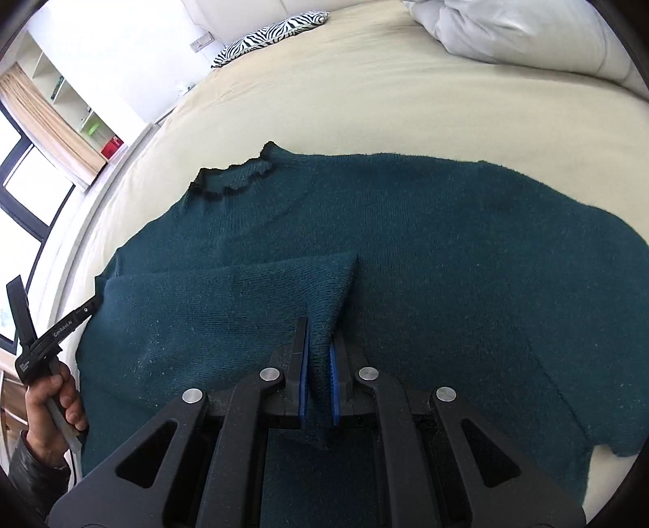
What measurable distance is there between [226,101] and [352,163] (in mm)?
486

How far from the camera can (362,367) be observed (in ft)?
0.275

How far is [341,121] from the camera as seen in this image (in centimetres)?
24.6

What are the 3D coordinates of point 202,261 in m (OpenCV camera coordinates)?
(-0.092, 0.000, 0.183)

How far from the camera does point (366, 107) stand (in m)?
0.245

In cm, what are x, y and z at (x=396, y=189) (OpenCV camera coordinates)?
(5.0, -4.6, 14.9)

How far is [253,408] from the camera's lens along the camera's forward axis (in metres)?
0.060

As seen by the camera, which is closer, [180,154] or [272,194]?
[272,194]

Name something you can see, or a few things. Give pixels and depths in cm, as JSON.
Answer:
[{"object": "dark teal knit sweater", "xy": [405, 226], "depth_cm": 13.7}]

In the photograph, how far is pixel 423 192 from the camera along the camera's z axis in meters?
0.142

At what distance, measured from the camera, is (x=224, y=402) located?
6.6cm

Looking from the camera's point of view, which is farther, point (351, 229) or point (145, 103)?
point (145, 103)

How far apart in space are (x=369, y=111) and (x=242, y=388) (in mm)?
280

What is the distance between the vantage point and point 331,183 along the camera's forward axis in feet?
0.565

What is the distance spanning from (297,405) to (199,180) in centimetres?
24.1

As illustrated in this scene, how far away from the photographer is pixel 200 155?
1.141 ft

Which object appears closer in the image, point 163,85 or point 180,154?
point 180,154

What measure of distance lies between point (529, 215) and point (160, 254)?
303 millimetres
